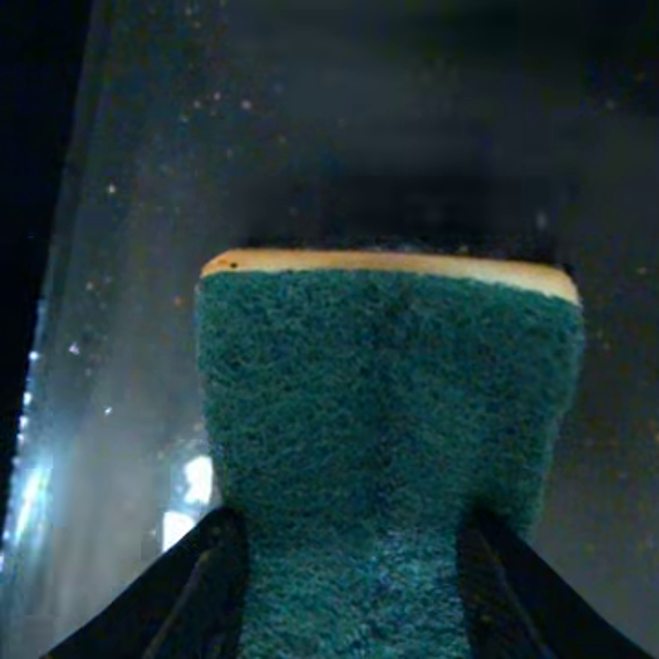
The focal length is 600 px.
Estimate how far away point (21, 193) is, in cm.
9.8
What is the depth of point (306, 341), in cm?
9.0
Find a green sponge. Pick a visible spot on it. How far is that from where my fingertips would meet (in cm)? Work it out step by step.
Where the fingertips would meet: pixel (344, 540), depth ≈ 9.5 cm
Green sponge: pixel (388, 378), depth ≈ 9.1 cm
Forward = object depth − fingertip depth = 9.1 − 9.5 = -0.4 cm
Right of the fingertips ≈ 0.7 cm
Down from the fingertips ≈ -2.6 cm
Straight-line distance = √(forward² + right² + down²) = √((-0.4)² + 0.7² + (-2.6)²) = 2.7 cm
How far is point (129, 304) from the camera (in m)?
0.112
